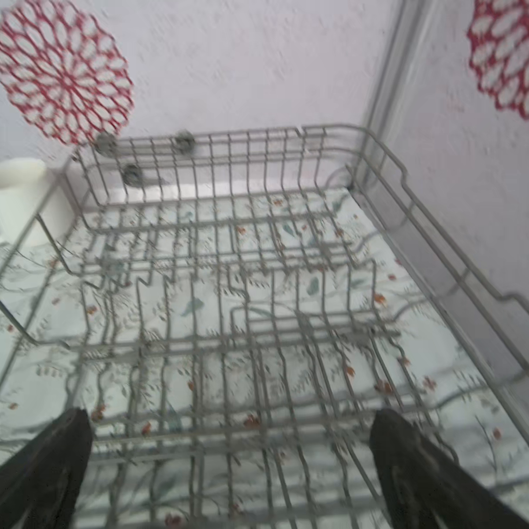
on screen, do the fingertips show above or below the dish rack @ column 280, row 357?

Below.

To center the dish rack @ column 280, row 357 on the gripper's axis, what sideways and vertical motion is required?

Right: 4.8 centimeters / down: 13.2 centimeters.

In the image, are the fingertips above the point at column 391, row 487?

Yes.

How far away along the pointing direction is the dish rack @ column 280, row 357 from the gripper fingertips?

About 16.8 centimeters.

